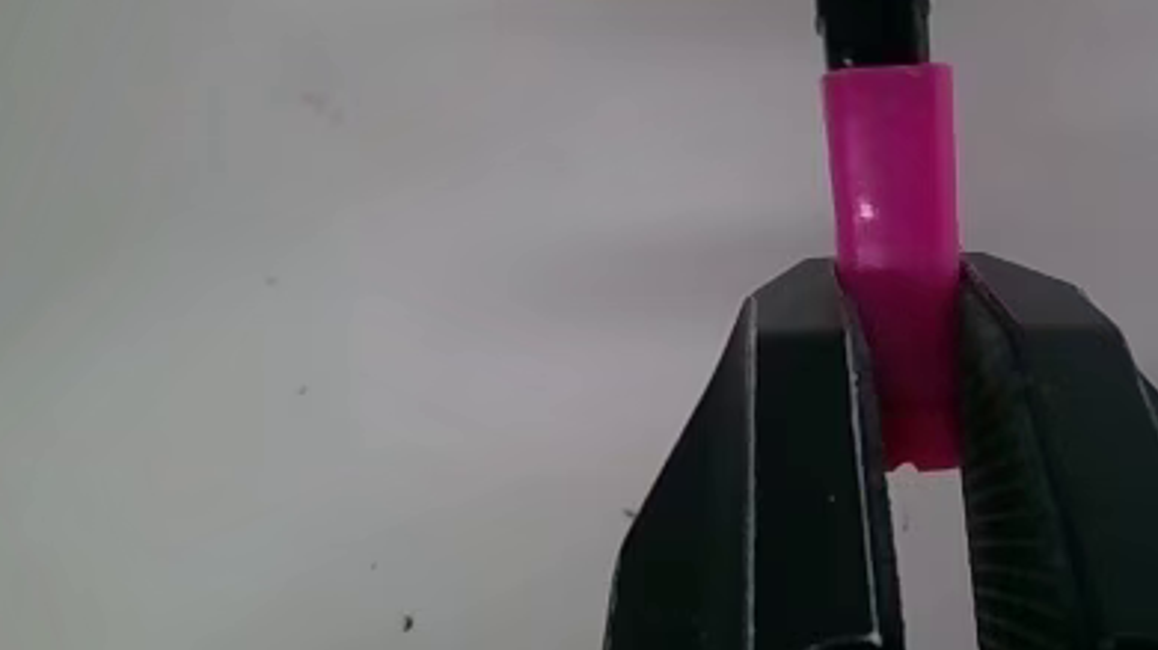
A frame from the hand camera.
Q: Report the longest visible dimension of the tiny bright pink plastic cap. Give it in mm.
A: 32 millimeters
